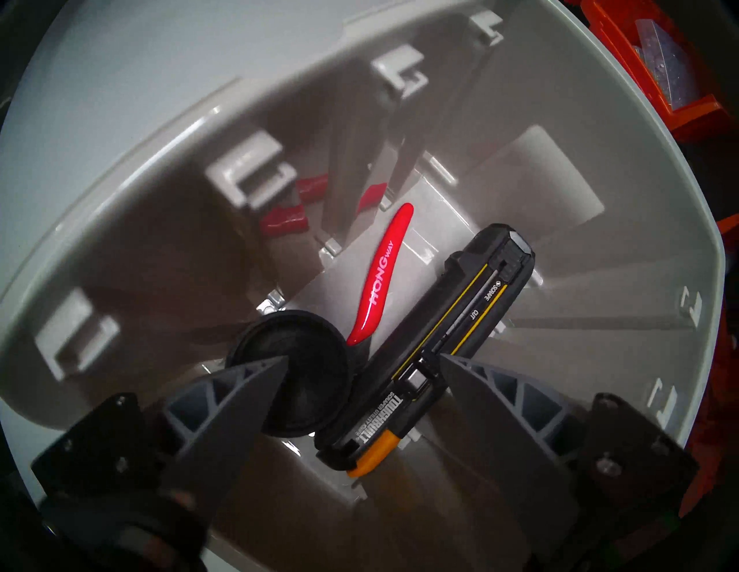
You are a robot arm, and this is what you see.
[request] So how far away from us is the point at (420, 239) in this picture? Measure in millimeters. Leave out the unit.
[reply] 184
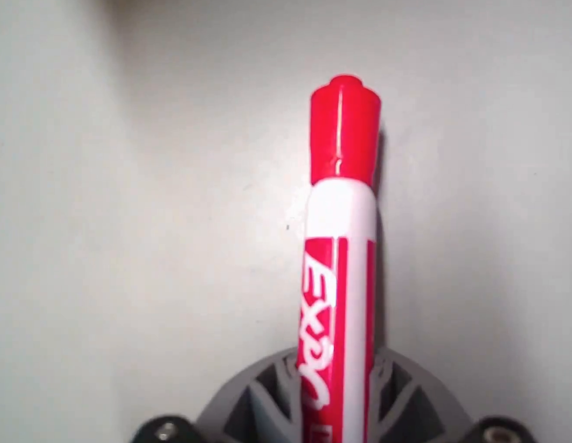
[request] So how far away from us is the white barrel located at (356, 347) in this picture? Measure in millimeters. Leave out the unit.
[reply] 94
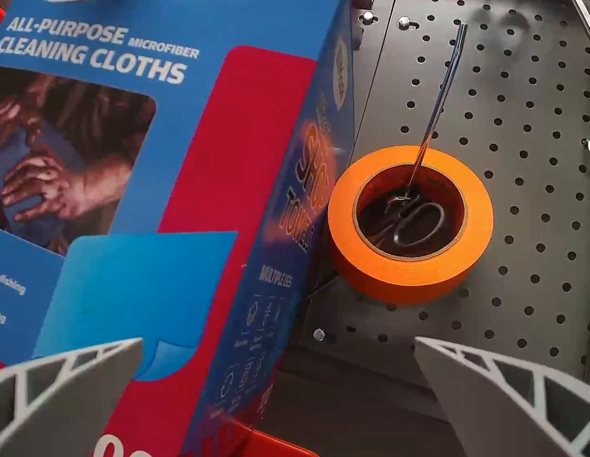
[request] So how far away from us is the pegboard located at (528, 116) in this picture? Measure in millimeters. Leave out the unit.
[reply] 333
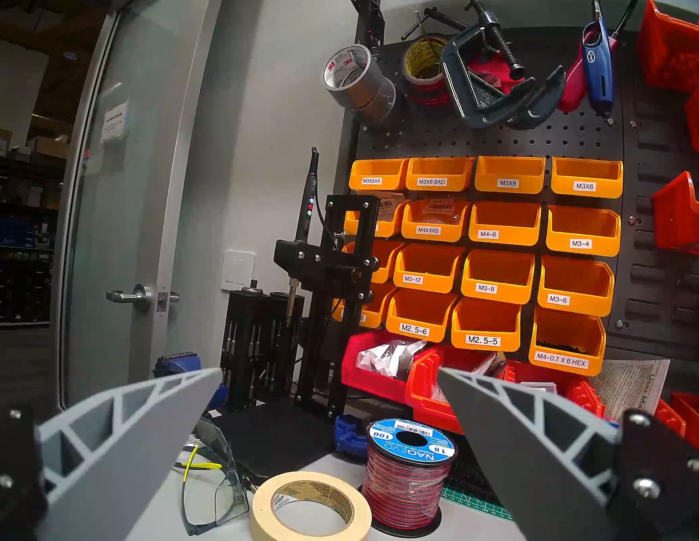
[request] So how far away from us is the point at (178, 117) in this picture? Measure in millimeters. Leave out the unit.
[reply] 870
